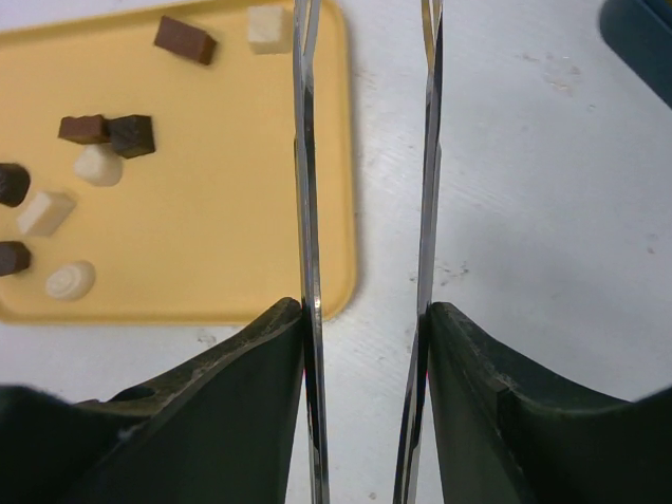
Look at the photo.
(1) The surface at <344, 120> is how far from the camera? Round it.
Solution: About 0.30 meters
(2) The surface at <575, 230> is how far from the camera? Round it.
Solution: About 0.27 meters
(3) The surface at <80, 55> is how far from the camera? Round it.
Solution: About 0.35 meters
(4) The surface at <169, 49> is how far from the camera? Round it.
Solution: About 0.32 meters
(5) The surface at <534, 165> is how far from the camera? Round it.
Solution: About 0.27 meters
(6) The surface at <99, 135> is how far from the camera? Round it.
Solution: About 0.33 meters
